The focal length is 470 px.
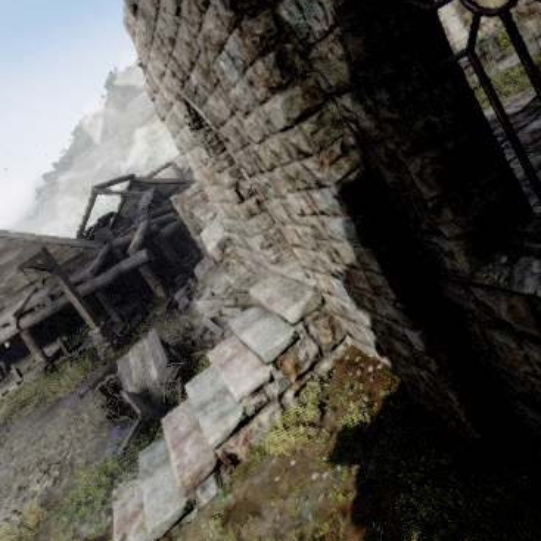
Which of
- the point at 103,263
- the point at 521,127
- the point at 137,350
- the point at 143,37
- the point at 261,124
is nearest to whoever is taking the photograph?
the point at 261,124

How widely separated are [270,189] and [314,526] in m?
4.55

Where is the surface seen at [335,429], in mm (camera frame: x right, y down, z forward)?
(974, 2313, 7411)

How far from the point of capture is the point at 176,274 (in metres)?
23.1

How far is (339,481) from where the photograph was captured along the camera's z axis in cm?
639

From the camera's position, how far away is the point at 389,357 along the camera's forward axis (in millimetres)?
6054

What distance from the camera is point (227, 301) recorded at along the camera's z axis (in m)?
14.1

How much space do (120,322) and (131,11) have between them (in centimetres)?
1529

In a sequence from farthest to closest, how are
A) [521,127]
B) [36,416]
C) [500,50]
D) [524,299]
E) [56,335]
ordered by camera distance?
[56,335] → [36,416] → [500,50] → [521,127] → [524,299]

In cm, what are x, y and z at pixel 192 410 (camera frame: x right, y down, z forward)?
(-153, 269, 986)

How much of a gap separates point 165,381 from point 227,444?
427 centimetres

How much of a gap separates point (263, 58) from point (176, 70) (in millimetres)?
4372

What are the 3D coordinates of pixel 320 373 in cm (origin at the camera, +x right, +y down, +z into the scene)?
(90, 177, 870)

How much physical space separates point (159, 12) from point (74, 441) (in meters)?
11.3

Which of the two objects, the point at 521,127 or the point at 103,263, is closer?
the point at 521,127

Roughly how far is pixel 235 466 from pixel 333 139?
6.18m

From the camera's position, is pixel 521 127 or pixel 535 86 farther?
pixel 521 127

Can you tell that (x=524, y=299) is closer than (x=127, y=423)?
Yes

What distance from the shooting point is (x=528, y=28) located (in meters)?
16.3

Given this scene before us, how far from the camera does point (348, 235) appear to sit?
456 cm

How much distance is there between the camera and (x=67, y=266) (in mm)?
23156

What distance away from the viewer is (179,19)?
6055 mm

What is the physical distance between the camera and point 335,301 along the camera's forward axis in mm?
8027
